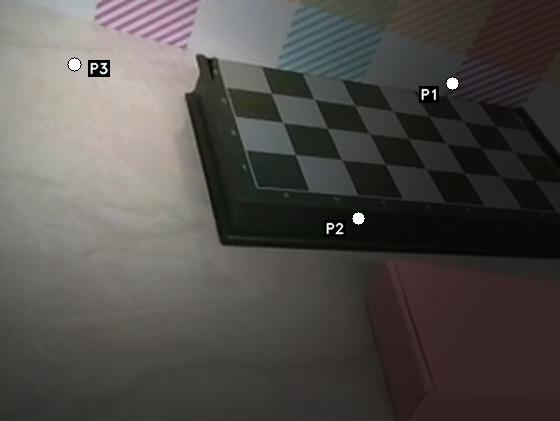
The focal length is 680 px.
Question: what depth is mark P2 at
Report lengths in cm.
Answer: 49.6 cm

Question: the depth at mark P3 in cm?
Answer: 57.4 cm

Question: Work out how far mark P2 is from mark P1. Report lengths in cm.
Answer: 25.9 cm

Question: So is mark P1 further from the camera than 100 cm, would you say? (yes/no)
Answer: no

